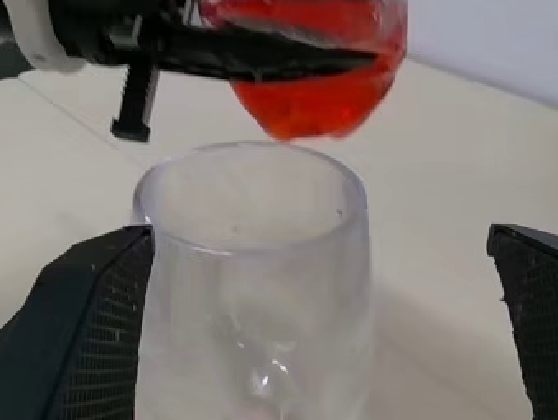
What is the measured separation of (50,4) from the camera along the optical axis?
22.0 centimetres

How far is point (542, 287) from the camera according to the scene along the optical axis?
8.8 centimetres

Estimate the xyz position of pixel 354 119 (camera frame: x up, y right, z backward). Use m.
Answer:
(0.033, 0.028, -0.238)

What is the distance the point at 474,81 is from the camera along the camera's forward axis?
2.248 feet

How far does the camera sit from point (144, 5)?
0.695ft

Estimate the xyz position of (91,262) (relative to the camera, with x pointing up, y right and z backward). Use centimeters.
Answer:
(-0.6, -2.3, -7.9)

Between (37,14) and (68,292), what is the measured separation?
0.174 metres

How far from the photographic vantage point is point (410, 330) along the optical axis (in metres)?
0.358

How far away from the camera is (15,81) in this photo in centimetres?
66.8

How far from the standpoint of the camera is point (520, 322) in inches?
3.79

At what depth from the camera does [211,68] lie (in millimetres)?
228

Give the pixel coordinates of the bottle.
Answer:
(303,35)
